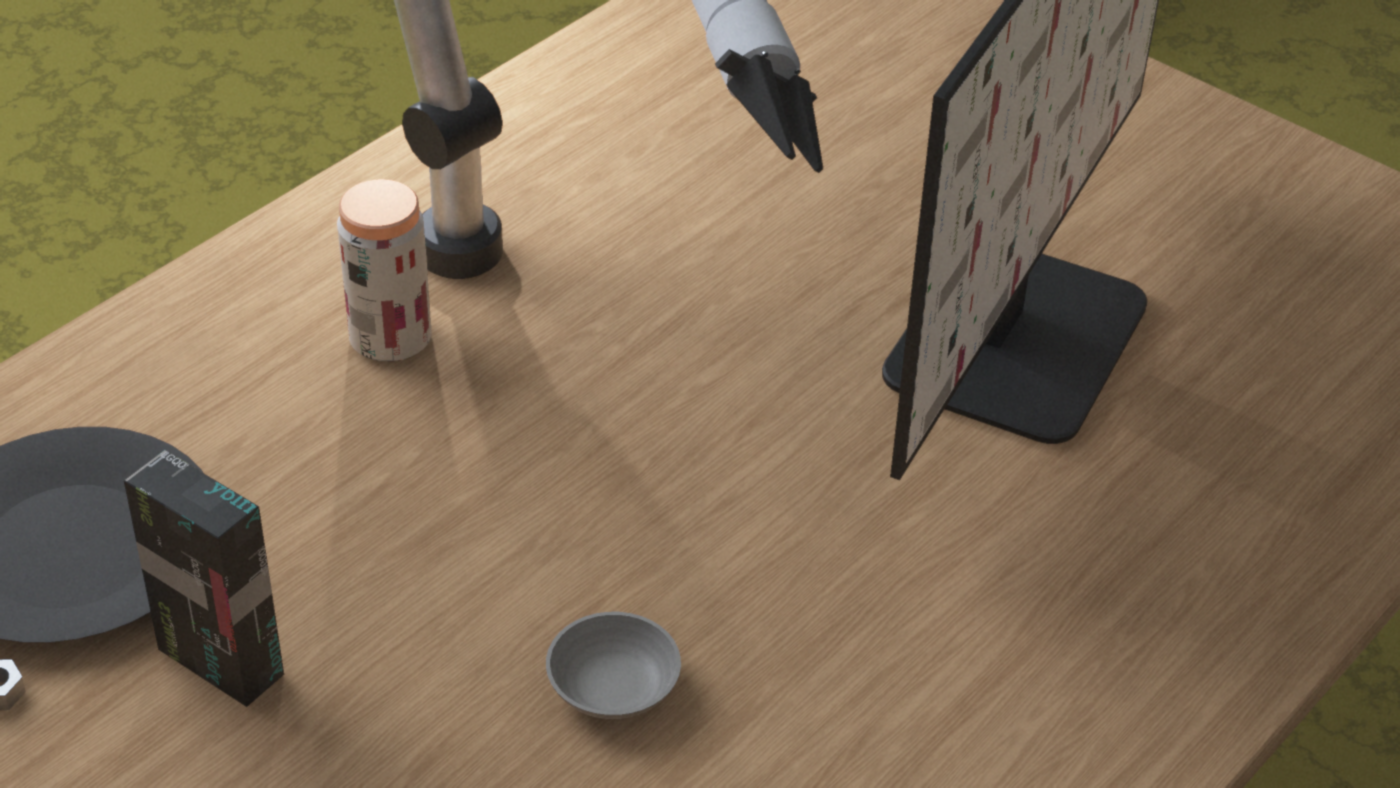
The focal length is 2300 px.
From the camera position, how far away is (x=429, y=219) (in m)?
1.98

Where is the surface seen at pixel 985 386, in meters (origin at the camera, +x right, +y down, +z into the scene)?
(0.233, -0.006, 1.875)

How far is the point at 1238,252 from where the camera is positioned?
2.03 meters

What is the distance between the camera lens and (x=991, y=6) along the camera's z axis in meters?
2.31

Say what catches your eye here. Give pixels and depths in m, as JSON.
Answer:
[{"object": "box", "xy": [206, 576], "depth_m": 1.546}, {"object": "monitor", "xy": [1003, 216], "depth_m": 1.719}]

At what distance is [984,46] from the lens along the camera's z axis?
1.51 meters

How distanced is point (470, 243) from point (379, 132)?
1.39m

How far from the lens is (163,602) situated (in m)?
1.61

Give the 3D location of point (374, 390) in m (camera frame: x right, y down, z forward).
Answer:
(-0.265, -0.003, 1.869)

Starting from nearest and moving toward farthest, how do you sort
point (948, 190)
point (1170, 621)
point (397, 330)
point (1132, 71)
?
point (948, 190) < point (1170, 621) < point (397, 330) < point (1132, 71)

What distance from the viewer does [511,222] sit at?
203.4 cm

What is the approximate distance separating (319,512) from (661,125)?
0.57 meters

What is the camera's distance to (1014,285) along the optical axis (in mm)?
1834

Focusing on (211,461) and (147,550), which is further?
(211,461)

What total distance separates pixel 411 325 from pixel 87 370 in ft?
0.88

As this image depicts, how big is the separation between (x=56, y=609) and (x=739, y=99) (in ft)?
2.04

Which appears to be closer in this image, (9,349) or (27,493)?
(27,493)

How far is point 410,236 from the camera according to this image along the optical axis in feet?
5.96
